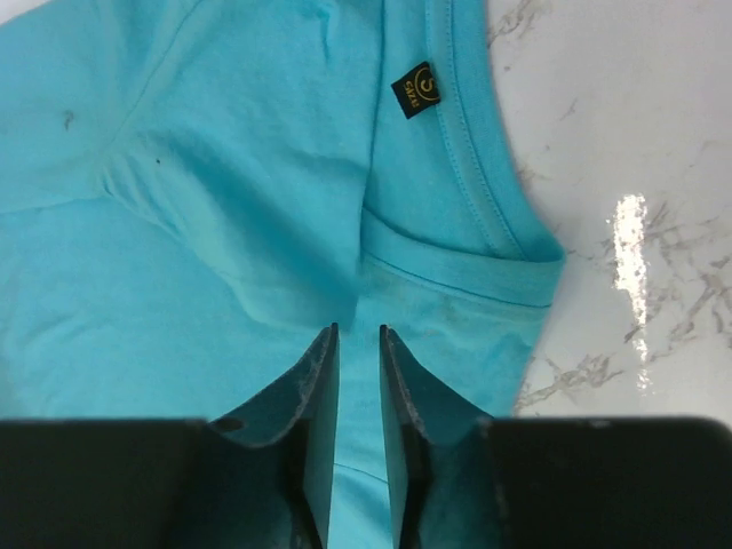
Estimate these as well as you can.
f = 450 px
Question: Given a maximum fingertip travel of 9.6 inches, is the small black label seen at (415, 88) within reach of the gripper?
Answer: Yep.

Question: When the small black label seen at (415, 88) is moved to the cloth seen at (229, 206), is the motion up or down in the image?
Answer: down

Question: If I nudge the gripper to the left, will it move away from the cloth seen at (229, 206)?
Answer: Nope.

